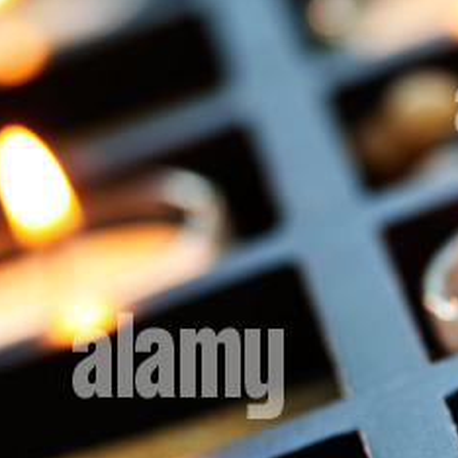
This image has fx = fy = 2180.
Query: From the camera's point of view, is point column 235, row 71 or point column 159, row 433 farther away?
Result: point column 235, row 71
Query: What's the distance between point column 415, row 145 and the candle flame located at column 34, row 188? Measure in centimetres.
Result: 6.5
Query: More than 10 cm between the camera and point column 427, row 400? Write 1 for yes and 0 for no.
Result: 1
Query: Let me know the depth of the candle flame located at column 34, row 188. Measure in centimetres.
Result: 31.9
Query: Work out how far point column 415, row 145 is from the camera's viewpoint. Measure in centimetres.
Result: 34.6
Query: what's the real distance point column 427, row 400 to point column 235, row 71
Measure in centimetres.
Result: 14.2
